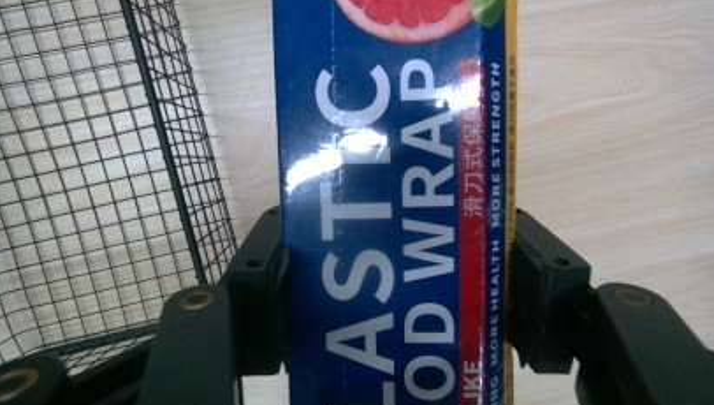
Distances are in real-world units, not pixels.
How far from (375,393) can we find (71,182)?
0.772 feet

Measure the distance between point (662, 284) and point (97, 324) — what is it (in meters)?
0.392

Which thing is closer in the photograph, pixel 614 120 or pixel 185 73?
pixel 185 73

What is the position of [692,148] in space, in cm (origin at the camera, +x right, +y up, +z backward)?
(23.3, 3.7, -26.5)

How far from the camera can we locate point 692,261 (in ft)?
0.913

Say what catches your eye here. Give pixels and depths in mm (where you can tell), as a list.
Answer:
- wire basket [78, 171]
- box [387, 127]: 77 mm

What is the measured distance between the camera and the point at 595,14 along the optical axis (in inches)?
9.62

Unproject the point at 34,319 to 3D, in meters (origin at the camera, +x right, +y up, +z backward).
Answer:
(-0.201, -0.073, -0.235)

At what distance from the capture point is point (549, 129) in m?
0.252

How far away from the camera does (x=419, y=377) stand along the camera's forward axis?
3.14 inches

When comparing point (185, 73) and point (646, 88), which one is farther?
point (646, 88)

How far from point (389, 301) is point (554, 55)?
0.772ft

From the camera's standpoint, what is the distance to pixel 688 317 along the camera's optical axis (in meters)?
0.285

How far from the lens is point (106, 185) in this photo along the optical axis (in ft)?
0.754

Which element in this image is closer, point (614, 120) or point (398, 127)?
point (398, 127)

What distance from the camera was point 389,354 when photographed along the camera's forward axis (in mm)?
80

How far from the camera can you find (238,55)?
0.226 meters

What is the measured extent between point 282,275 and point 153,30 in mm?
202
